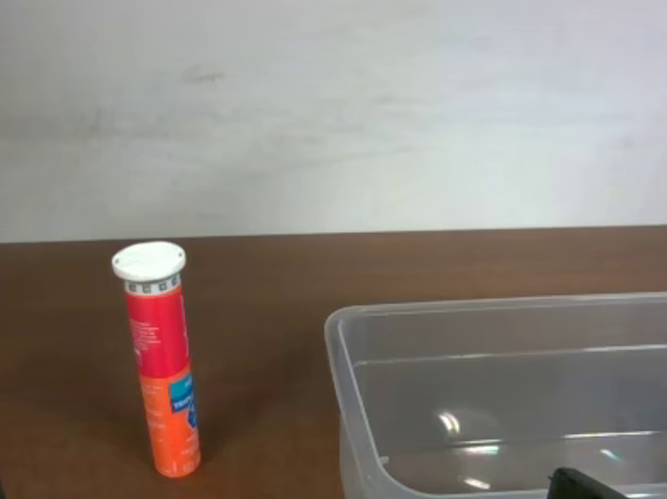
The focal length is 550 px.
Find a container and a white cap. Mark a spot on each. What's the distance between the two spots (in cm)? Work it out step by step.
Container: pixel (504, 389), depth ≈ 32.3 cm
White cap: pixel (146, 262), depth ≈ 26.2 cm
Difference in the image plane ≈ 20.7 cm
Depth difference = 32.3 - 26.2 = 6.1 cm
Distance = √(difference in the image plane² + depth difference²) = √(20.7² + 6.1²) = 21.6 cm
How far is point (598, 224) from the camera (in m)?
0.654
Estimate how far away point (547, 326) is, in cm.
30.2
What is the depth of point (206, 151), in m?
0.587
